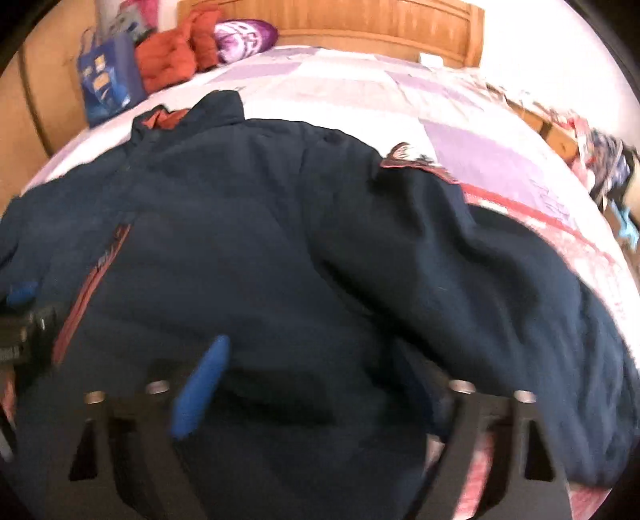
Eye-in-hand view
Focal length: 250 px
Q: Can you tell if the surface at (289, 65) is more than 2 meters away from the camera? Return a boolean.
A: false
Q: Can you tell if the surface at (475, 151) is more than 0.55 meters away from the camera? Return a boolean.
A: false
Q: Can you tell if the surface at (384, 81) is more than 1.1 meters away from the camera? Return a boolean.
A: false
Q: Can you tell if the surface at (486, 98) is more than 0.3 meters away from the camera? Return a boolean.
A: true
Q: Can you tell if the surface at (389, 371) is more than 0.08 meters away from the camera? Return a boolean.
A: true
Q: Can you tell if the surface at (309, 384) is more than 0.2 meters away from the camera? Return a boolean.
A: false
